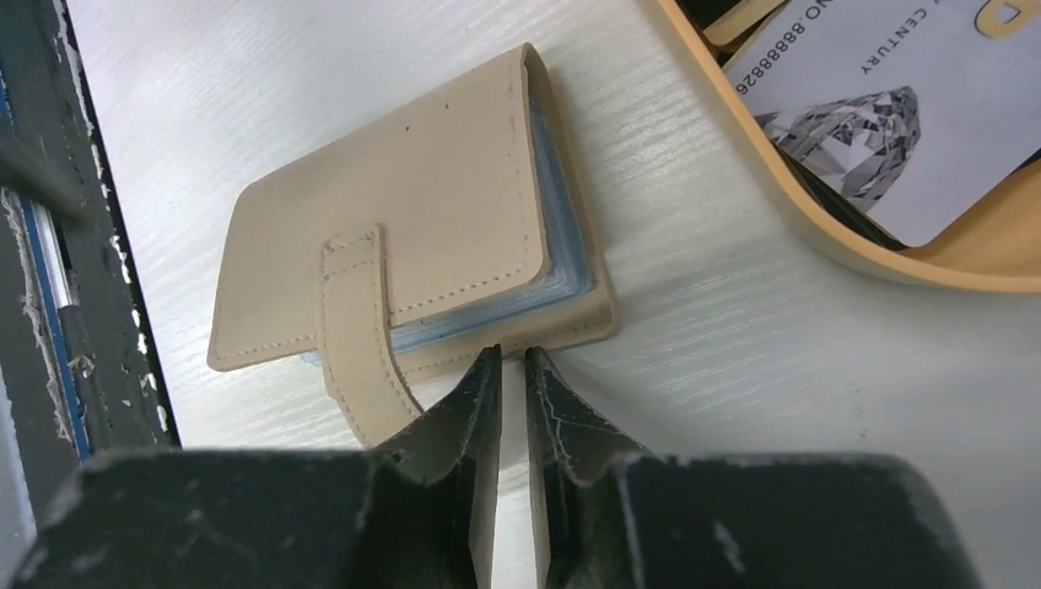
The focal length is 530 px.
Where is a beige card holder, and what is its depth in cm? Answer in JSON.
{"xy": [394, 221], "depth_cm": 13.0}
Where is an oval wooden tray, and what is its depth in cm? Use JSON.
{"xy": [859, 257], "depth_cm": 8.5}
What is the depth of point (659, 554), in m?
0.03
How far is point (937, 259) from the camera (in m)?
0.10
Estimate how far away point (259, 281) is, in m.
0.15
